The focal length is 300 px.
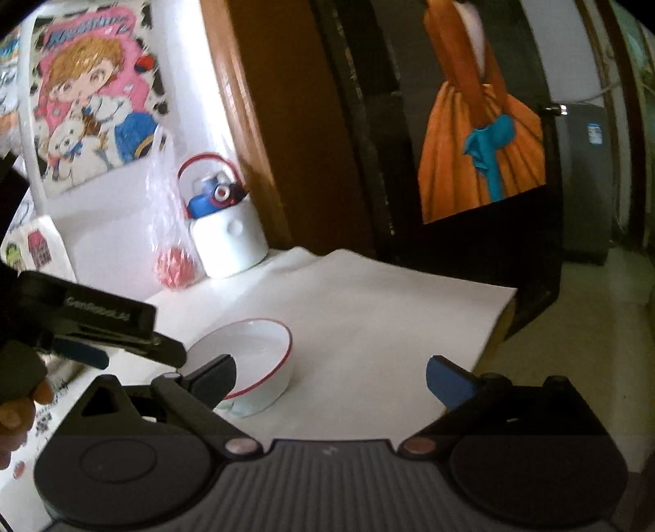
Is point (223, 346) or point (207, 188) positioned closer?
point (223, 346)

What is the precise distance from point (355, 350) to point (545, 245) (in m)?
1.072

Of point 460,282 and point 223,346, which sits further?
point 460,282

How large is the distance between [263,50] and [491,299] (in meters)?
0.517

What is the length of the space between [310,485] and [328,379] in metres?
0.157

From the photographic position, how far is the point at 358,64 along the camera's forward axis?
1.689 ft

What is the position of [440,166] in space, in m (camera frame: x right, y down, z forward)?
(0.264, -0.283, 0.660)

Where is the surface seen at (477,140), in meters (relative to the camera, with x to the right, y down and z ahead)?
(0.389, -0.380, 0.671)

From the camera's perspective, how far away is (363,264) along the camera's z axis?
0.346 meters

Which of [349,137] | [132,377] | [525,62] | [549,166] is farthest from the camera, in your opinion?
[549,166]

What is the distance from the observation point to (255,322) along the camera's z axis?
0.740 feet

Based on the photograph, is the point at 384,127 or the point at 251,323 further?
the point at 384,127

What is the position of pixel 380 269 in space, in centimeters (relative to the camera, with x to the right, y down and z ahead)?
(5.4, -1.5, 32.6)

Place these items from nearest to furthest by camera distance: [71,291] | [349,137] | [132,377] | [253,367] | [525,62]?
[71,291] < [253,367] < [132,377] < [349,137] < [525,62]

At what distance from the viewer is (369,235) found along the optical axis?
65.8 centimetres

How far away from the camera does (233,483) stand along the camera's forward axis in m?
0.043

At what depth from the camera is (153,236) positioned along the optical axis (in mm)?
419

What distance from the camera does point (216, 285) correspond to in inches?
16.74

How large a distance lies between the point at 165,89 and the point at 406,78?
512 millimetres

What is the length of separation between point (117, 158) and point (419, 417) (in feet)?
1.834

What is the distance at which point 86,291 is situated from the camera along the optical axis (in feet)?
0.389

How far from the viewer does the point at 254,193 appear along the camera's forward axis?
19.41 inches

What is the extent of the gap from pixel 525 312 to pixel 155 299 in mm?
1186
